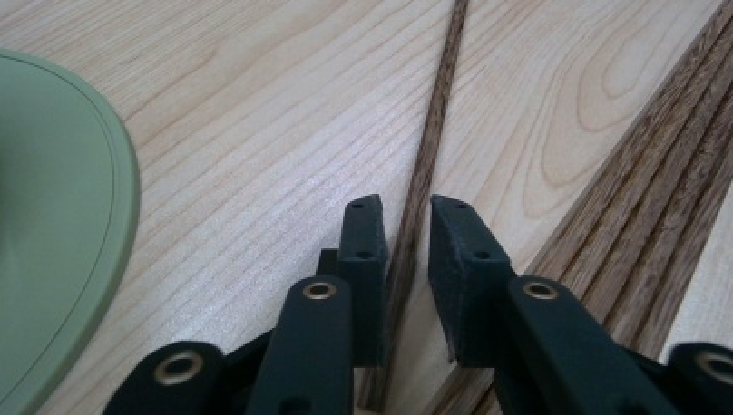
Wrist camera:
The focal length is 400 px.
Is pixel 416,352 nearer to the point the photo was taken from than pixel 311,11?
Yes.

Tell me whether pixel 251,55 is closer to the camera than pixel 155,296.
No.

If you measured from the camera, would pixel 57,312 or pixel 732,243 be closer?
Pixel 57,312.

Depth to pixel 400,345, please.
0.102m.

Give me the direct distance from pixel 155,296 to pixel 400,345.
0.067m.

